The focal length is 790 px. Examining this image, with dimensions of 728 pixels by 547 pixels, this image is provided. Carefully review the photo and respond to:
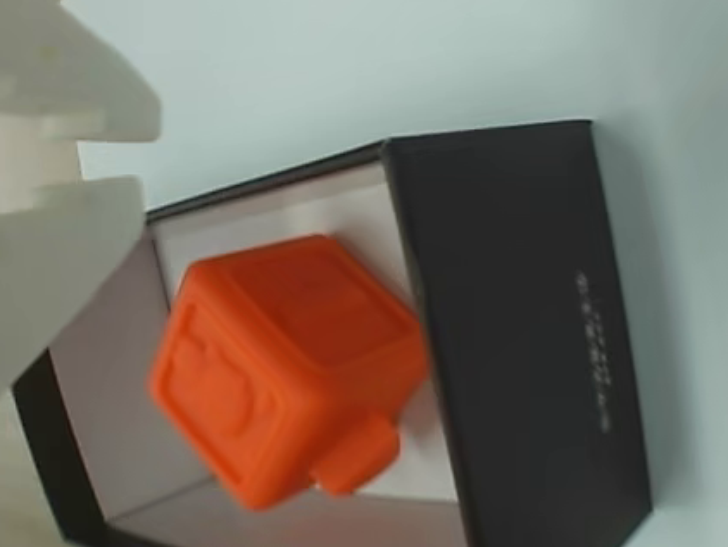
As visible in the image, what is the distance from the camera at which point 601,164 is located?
0.788ft

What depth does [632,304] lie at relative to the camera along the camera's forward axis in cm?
24.3

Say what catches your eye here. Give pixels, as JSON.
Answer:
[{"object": "orange square", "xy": [290, 370]}, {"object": "box", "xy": [532, 344]}]

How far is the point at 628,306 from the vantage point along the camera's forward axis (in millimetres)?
244

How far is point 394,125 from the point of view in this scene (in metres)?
0.283
